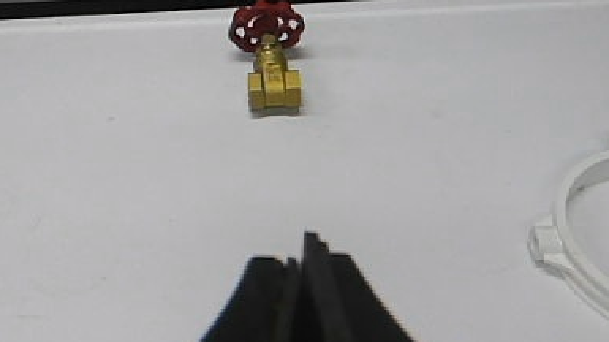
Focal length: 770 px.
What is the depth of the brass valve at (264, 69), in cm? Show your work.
Real size ≈ 7.4 cm
Edge pixels: (263, 110), (268, 2)
Size in pixels = √((268 − 263)² + (110 − 2)²) = 108 px
Distance = focal length × real size / size in pixels = 770 × 7.4 / 108 = 52.8 cm
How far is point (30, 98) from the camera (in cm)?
51.5
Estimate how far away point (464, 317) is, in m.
0.40
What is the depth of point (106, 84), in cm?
52.7
